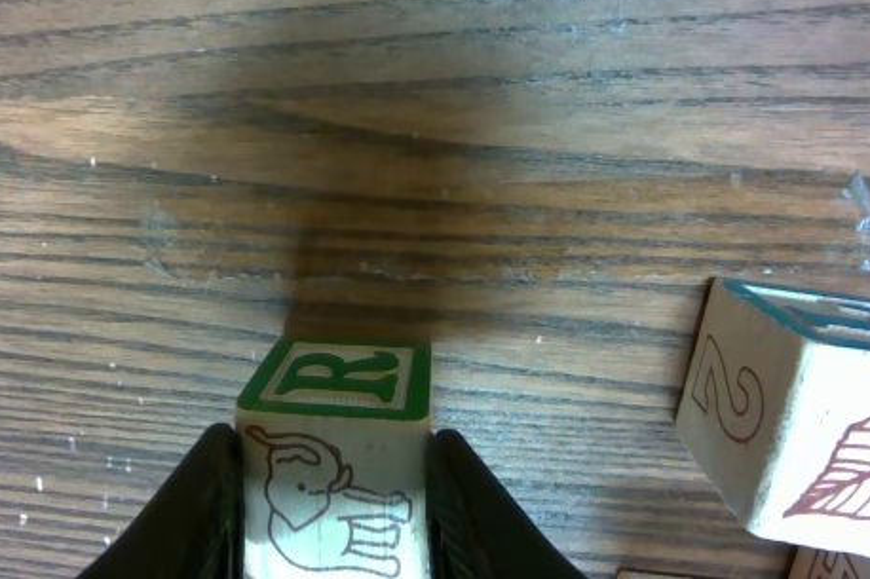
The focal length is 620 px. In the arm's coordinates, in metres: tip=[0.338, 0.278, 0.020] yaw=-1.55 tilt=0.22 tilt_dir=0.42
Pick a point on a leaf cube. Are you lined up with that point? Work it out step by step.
Leaf cube: pixel (815, 418)
Spot straight below the gripper: (352, 460)
Gap right in the image ≈ 0.063 m
Gap up in the image ≈ 0.013 m
Image right, in the arm's axes = (cos(yaw), sin(yaw)) = (cos(-1.55), sin(-1.55)) = (0.021, -1.000)
Image up, in the arm's axes = (-sin(yaw), cos(yaw)) = (1.000, 0.021)
Move = gap right · image right + gap up · image up = 0.063 · (0.021, -1.000) + 0.013 · (1.000, 0.021) = (0.014, -0.063) m
New position = tip + move = (0.338, 0.278) + (0.014, -0.063) = (0.352, 0.215) m
Length of the move = √(0.014² + (-0.063)²) = 0.065 m
Lined up (within 0.02 m)? 0.065 ≥ 0.02, so no
